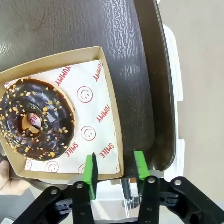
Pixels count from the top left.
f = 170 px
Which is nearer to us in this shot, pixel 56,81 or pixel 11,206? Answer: pixel 56,81
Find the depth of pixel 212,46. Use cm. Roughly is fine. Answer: 34
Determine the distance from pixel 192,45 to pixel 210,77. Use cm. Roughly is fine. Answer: 9
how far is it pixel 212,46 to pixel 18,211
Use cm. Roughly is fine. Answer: 280
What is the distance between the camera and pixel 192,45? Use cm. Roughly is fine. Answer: 35
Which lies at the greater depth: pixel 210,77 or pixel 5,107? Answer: pixel 210,77
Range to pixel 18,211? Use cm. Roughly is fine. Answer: 193
